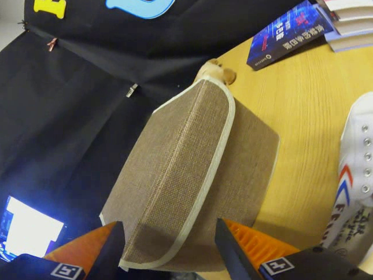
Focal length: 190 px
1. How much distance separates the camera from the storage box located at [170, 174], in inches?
7.1 inches
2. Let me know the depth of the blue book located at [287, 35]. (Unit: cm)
31.6 centimeters
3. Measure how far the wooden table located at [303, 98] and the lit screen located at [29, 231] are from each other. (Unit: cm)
111.0 centimeters
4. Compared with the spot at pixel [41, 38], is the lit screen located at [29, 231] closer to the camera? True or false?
True
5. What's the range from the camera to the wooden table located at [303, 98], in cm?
29.1 centimeters
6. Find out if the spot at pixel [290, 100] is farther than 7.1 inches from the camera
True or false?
True
